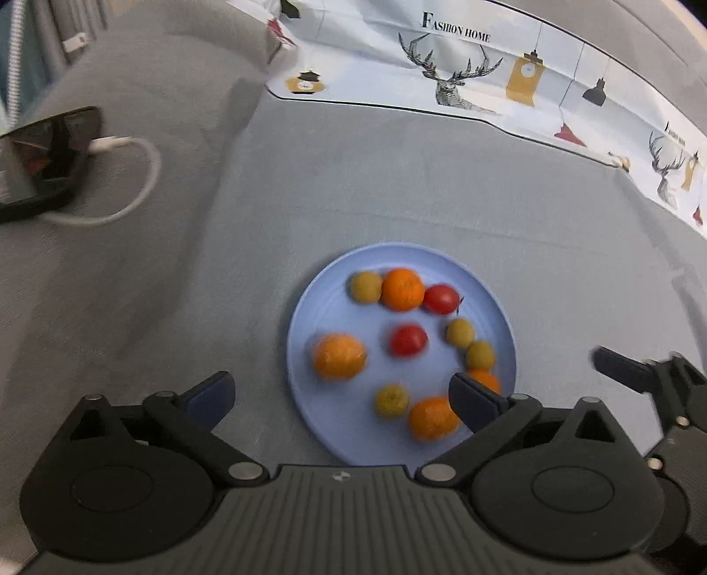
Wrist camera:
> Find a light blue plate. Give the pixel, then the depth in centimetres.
column 336, row 425, 23.2 centimetres
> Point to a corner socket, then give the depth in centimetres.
not in frame
